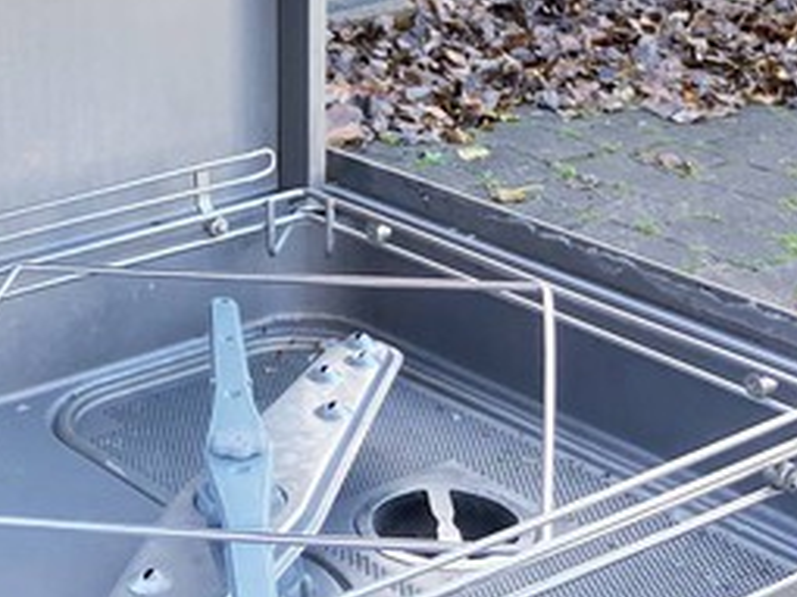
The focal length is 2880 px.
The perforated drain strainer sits 1.4 m from the camera.
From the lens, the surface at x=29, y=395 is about 1.5 m away.
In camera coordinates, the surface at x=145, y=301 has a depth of 1.5 m.
